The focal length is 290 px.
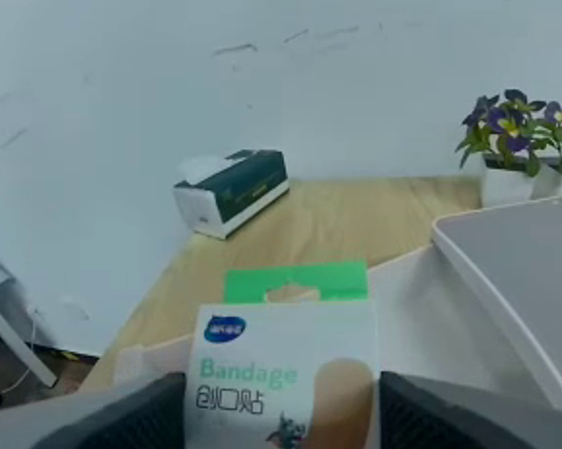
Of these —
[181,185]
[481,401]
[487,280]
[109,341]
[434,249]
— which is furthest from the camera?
[109,341]

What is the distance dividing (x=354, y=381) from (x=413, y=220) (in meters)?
0.321

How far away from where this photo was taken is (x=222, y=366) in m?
0.090

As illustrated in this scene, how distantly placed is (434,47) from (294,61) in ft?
0.725

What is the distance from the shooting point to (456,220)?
20.4cm

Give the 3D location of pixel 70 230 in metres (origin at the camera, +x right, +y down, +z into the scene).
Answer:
(-0.567, 0.012, 0.697)

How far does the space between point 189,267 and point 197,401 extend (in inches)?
10.82

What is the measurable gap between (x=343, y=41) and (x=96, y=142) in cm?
52.0

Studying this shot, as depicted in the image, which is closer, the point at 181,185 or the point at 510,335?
the point at 510,335

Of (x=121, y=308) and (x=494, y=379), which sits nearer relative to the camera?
(x=494, y=379)

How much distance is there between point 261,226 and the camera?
0.403m

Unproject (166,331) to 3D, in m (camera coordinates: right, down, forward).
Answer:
(-0.111, 0.103, 0.264)

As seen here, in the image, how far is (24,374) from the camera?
1005 millimetres

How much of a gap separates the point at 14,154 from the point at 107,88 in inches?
15.02

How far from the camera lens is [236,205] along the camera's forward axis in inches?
15.20

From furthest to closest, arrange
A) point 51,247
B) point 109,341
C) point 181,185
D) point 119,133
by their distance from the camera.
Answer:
point 109,341, point 51,247, point 119,133, point 181,185

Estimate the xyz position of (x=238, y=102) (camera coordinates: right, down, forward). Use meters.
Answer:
(-0.073, -0.210, 0.480)

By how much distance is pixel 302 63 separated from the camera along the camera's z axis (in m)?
0.434

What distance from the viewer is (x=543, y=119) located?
26.8 cm

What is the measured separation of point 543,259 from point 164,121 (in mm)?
574

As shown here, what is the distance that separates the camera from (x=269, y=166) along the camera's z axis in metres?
0.437

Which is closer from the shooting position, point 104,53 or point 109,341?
point 104,53

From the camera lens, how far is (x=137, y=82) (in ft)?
1.587
